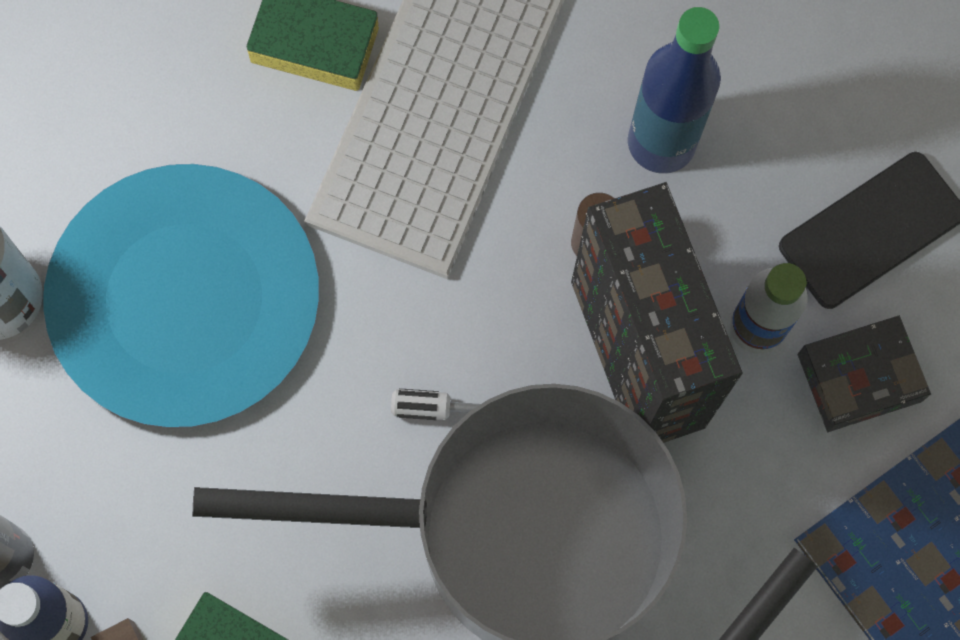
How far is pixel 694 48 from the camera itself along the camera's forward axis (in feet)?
4.197

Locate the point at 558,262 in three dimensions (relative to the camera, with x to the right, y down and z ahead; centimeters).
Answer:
(6.6, -4.9, 146.7)

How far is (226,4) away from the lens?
1526mm

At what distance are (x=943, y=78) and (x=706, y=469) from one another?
411mm

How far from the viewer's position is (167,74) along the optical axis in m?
1.507

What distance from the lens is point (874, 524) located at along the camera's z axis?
1397 mm

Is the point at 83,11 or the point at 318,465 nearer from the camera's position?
the point at 318,465

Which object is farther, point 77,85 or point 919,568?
point 77,85

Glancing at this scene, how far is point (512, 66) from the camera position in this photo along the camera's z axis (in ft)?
4.908

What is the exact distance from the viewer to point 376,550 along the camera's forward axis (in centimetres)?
139.9

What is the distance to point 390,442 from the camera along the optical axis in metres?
1.423

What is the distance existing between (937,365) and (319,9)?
1.981 ft

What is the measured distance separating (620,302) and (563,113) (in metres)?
0.285

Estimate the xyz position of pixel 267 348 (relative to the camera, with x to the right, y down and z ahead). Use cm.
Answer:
(-17.5, 2.3, 143.1)

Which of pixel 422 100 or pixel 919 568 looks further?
pixel 422 100

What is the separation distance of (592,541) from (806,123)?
412 millimetres

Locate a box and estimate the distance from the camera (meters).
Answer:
(653,313), 1.255 meters

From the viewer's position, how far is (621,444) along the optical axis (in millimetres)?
1403
